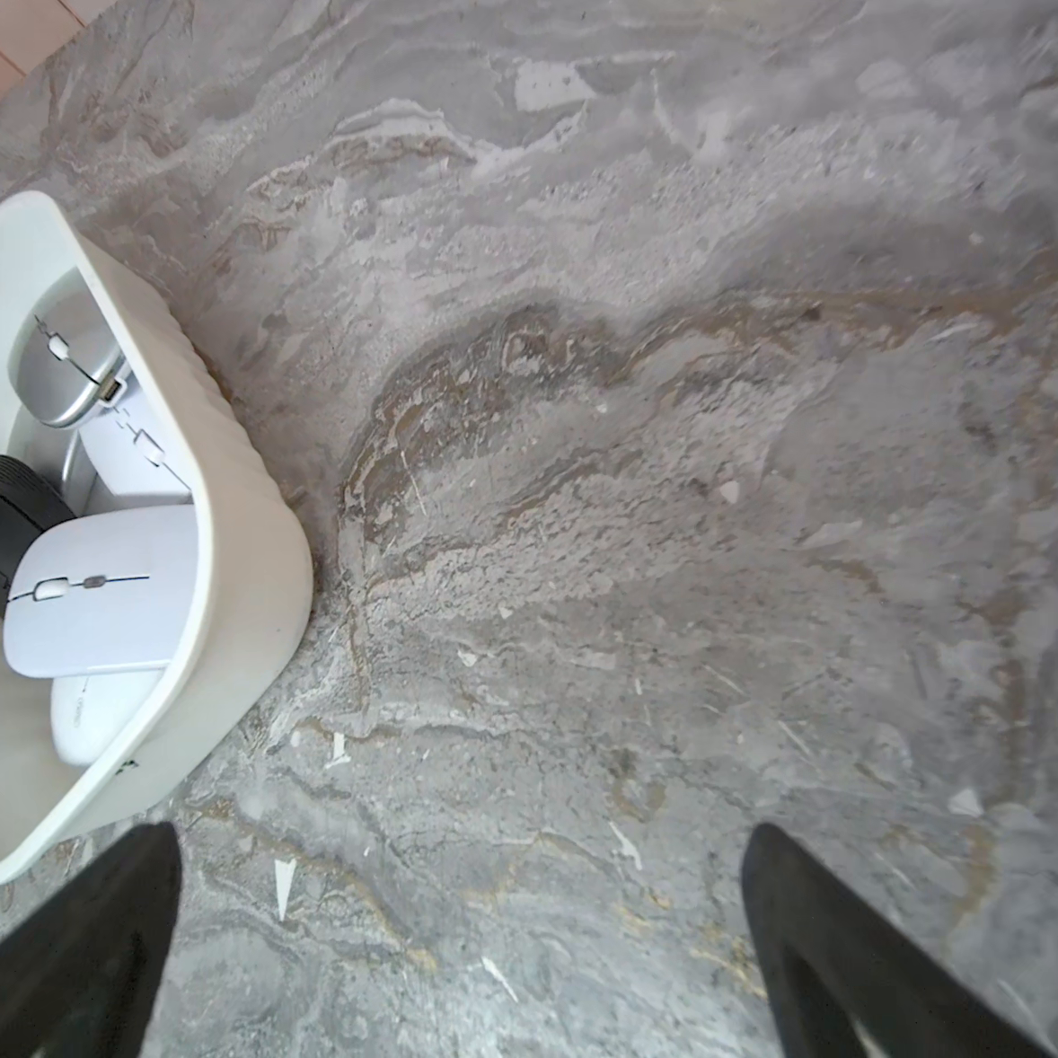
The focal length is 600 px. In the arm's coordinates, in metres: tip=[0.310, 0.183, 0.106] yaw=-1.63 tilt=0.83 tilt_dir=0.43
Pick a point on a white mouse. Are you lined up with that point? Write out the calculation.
White mouse: at (101, 592)
Spot straight below the gripper: (612, 773)
Gap right in the image ≈ -0.166 m
Gap up in the image ≈ 0.052 m
Image right, in the arm's axes = (cos(yaw), sin(yaw)) = (cos(-1.63), sin(-1.63)) = (-0.059, -0.998)
Image up, in the arm's axes = (-sin(yaw), cos(yaw)) = (0.998, -0.059)
Move = gap right * image right + gap up * image up = -0.166 * (-0.059, -0.998) + 0.052 * (0.998, -0.059) = (0.062, 0.163) m
Target = tip + move = (0.310, 0.183) + (0.062, 0.163) = (0.372, 0.346) m
Length of the move = sqrt(0.062^2 + 0.163^2) = 0.174 m
Lined up (within 0.02 m)? 0.174 >= 0.02, so no
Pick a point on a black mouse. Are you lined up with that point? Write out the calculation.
Black mouse: at (5, 506)
Spot straight below the gripper: (612, 773)
Gap right in the image ≈ -0.250 m
Gap up in the image ≈ 0.092 m
Image right, in the arm's axes = (cos(yaw), sin(yaw)) = (cos(-1.63), sin(-1.63)) = (-0.059, -0.998)
Image up, in the arm's axes = (-sin(yaw), cos(yaw)) = (0.998, -0.059)
Move = gap right * image right + gap up * image up = -0.250 * (-0.059, -0.998) + 0.092 * (0.998, -0.059) = (0.107, 0.244) m
Target = tip + move = (0.310, 0.183) + (0.107, 0.244) = (0.417, 0.427) m
Length of the move = sqrt(0.107^2 + 0.244^2) = 0.266 m
Lined up (within 0.02 m)? 0.266 >= 0.02, so no
